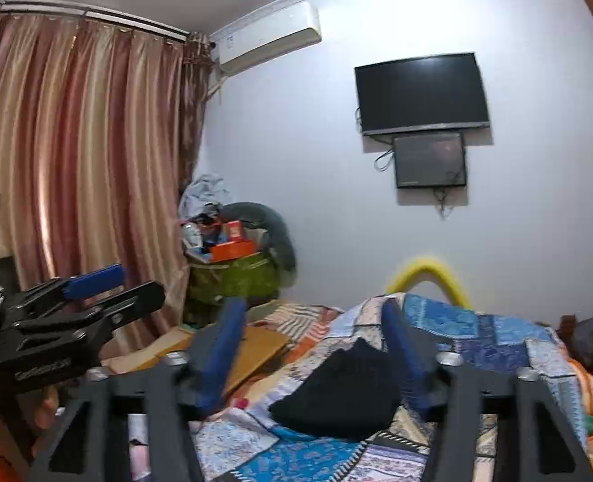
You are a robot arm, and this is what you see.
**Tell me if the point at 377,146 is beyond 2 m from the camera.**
nope

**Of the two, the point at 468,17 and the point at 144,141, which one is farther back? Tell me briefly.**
The point at 144,141, by depth.

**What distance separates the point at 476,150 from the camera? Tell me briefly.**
1.22 m from the camera.

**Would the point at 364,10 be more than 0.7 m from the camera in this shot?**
yep

